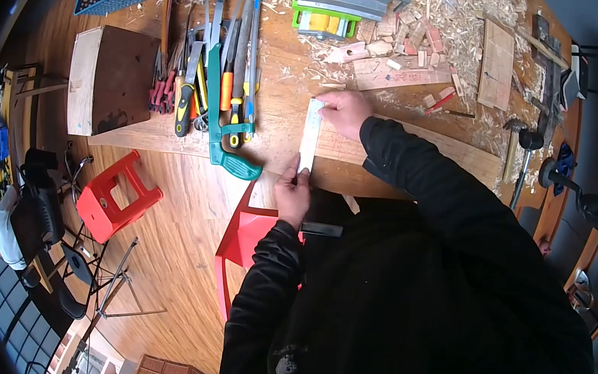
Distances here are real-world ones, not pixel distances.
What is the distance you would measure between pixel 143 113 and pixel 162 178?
3.339ft

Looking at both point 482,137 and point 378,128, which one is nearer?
point 378,128

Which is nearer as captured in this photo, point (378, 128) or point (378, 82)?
point (378, 128)

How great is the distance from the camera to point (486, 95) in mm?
403

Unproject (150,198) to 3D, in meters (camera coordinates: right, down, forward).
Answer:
(-0.934, 0.075, 1.258)

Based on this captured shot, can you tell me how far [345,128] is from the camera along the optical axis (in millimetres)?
385

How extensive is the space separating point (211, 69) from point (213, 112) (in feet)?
0.294

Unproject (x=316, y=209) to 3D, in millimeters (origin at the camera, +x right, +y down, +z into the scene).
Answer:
(49, 66, 678)

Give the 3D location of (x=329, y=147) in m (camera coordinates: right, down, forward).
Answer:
(0.064, -0.083, 0.483)

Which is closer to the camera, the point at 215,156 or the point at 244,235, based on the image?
the point at 215,156

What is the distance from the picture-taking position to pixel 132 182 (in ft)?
3.755

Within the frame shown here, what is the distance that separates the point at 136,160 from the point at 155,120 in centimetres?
103.2

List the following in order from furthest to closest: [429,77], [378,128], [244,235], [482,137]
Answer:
[244,235]
[482,137]
[429,77]
[378,128]

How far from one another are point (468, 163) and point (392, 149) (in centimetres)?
32.6

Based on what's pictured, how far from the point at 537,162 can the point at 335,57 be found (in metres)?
0.741

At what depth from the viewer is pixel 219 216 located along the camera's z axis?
1.402 meters

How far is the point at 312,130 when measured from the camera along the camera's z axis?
1.543 feet

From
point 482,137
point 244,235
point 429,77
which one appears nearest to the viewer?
point 429,77

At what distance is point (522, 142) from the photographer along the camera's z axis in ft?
1.404

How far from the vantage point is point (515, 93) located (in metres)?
0.402

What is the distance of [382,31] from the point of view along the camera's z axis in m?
0.380

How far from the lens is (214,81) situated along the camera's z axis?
1.375 ft

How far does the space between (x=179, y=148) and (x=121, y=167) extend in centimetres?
114.0
